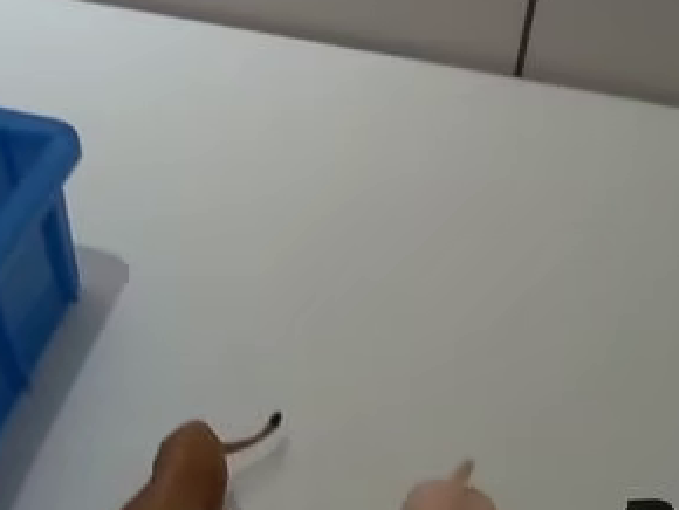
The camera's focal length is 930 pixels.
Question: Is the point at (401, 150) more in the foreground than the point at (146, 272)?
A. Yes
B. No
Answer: B. No

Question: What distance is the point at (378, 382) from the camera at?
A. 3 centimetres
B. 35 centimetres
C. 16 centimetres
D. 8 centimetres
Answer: B. 35 centimetres

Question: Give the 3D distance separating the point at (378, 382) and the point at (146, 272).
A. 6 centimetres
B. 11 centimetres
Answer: B. 11 centimetres

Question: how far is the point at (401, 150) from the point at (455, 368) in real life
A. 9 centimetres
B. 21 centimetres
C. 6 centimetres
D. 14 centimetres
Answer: D. 14 centimetres

